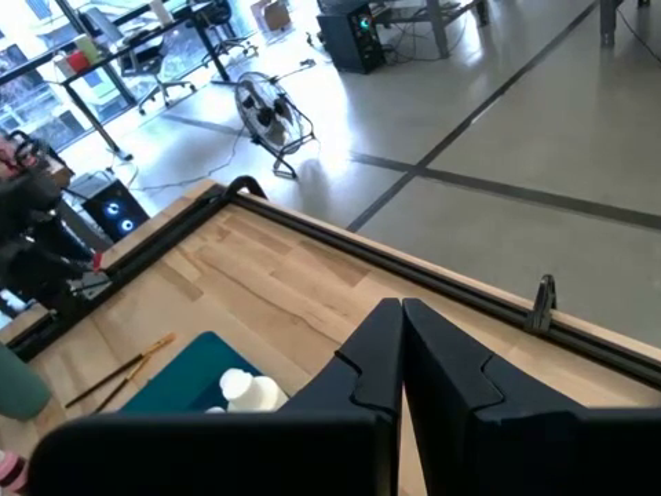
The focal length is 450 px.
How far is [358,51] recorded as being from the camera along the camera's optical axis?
11.444ft

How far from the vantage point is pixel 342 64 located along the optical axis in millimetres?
3765

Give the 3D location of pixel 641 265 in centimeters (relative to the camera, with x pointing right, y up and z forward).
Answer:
(106.4, -5.9, 144.6)

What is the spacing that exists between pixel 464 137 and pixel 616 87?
2.716 feet

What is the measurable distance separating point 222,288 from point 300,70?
3930mm

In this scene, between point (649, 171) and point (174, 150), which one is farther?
point (174, 150)

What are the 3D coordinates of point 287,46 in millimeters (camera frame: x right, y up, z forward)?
(-478, 2261, 5050)

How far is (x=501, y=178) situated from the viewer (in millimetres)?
2046

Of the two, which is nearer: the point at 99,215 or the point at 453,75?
the point at 99,215

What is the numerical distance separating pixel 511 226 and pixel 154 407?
5.206 feet

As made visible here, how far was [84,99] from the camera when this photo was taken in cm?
427.2

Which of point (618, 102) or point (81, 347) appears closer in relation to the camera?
point (81, 347)

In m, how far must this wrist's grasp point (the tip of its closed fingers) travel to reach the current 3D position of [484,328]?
0.449

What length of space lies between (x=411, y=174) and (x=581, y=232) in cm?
94.9

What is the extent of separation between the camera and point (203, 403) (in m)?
0.596

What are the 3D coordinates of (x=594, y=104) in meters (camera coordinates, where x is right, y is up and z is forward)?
(1.366, 0.746, 2.201)

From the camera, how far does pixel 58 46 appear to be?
3.658 m

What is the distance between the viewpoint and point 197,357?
23.60 inches

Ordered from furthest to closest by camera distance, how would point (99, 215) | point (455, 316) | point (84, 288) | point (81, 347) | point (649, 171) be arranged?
1. point (99, 215)
2. point (649, 171)
3. point (84, 288)
4. point (81, 347)
5. point (455, 316)

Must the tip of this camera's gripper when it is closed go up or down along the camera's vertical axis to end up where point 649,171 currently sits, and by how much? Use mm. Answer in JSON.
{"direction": "up", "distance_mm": 334}

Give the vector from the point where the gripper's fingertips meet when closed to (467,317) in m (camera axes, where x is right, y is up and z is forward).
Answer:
(0.149, -0.068, 0.432)

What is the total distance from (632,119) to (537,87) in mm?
653

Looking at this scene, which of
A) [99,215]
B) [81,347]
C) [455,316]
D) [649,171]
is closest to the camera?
[455,316]

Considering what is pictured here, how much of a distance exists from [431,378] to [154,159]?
13.836 ft

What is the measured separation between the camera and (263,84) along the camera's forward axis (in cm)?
280.9

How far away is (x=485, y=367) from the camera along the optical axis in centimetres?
6.9

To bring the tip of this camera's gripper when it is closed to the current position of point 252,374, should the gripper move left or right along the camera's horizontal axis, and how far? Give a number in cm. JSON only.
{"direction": "left", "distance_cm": 11.1}
